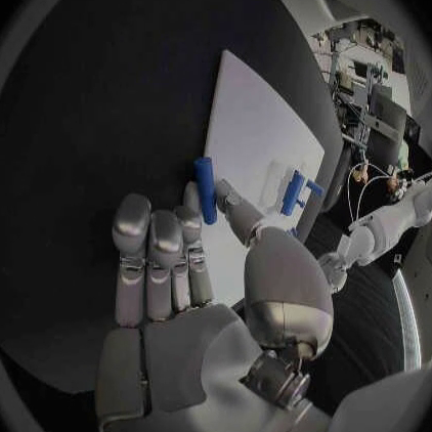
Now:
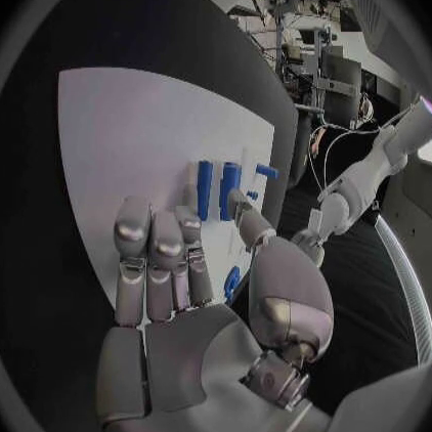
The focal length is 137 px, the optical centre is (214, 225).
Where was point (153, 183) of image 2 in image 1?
[251, 163]
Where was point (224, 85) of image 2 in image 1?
[301, 108]
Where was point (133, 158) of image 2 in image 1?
[247, 138]
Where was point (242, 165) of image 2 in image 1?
[299, 175]
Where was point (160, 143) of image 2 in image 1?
[262, 137]
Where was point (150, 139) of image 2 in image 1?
[258, 131]
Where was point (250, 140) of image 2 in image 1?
[307, 157]
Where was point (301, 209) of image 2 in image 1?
[326, 239]
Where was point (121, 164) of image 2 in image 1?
[239, 138]
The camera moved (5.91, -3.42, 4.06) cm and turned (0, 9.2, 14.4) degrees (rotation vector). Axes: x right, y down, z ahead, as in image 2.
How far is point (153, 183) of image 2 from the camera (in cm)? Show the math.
Match in image 1: (251, 163)
Lens distortion: too large to triangulate
Depth ≈ 11.6 cm
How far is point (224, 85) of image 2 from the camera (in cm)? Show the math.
Match in image 1: (301, 108)
Lens distortion: too large to triangulate
Depth ≈ 14.7 cm
